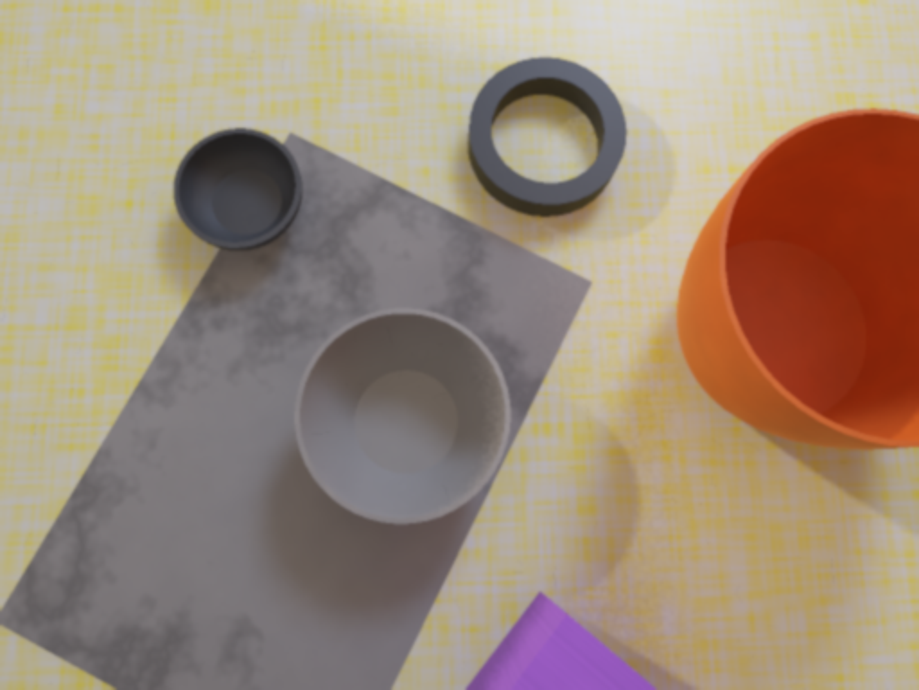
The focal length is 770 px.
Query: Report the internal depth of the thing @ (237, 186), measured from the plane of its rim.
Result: 1.0 inches
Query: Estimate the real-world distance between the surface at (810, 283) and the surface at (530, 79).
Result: 9.2 inches
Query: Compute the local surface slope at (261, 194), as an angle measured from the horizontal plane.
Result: 0°
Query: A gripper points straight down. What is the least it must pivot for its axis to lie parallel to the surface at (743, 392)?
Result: 4°
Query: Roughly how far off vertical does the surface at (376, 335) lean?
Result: 24°
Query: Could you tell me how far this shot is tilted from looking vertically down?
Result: 11°
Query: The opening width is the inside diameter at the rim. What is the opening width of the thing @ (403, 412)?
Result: 4.6 inches
